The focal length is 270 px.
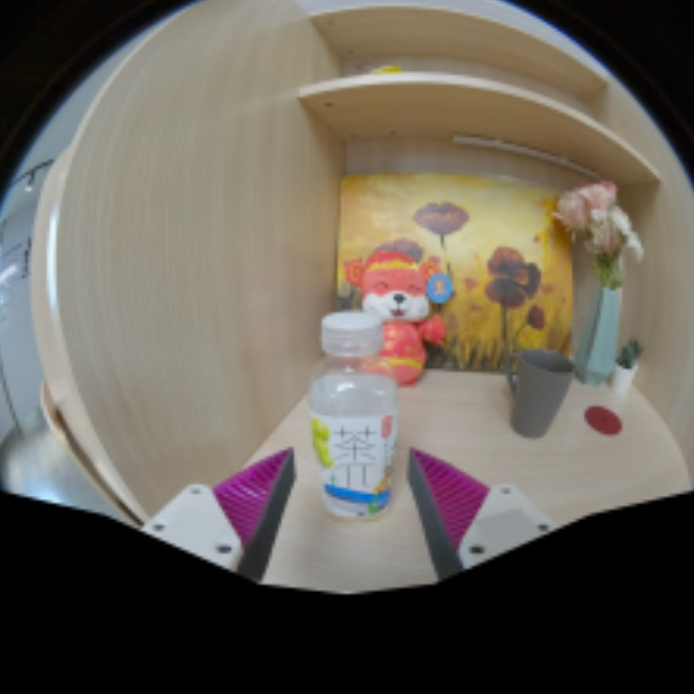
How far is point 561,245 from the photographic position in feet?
1.30

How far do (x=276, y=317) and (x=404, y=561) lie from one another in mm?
313

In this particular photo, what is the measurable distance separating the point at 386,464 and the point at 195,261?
22.7 centimetres

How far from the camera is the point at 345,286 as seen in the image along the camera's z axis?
53.4 cm

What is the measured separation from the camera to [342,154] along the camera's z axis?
0.50 m

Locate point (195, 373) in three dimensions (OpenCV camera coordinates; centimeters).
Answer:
(-13.6, 2.4, 21.7)

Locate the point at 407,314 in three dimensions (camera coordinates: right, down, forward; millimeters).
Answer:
(94, -51, 413)

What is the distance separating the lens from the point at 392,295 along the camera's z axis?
0.41 meters

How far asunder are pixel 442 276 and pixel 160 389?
0.44m

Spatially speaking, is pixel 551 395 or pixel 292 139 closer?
pixel 551 395

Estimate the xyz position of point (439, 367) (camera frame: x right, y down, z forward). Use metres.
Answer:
(0.178, 0.039, 0.507)

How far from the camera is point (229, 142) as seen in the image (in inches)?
7.83

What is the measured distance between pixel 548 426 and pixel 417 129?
0.59 m

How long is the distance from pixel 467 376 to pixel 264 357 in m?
0.37

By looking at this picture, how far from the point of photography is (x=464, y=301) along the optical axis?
47.5cm

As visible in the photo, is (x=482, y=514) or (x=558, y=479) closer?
(x=482, y=514)

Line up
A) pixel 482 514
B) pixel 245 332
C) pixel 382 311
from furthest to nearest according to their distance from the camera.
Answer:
1. pixel 382 311
2. pixel 245 332
3. pixel 482 514

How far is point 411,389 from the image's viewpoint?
455mm

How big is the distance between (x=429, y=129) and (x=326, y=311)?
0.45 m

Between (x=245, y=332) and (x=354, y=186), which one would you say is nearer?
(x=245, y=332)

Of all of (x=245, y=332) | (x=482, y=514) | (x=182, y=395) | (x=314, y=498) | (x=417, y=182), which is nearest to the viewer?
(x=482, y=514)

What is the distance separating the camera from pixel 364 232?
0.51 meters

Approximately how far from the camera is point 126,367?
14.5cm
